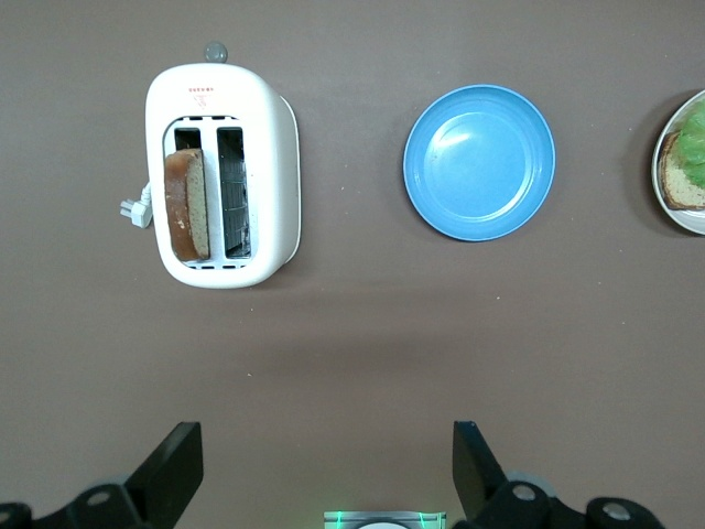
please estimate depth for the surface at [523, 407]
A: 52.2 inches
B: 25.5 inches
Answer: B
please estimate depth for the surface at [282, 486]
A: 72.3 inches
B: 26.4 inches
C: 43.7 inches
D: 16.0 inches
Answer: B
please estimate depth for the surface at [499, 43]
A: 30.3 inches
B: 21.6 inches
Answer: B
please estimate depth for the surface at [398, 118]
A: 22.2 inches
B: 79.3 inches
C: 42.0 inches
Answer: A
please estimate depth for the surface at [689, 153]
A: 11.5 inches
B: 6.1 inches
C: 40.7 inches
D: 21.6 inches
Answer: D
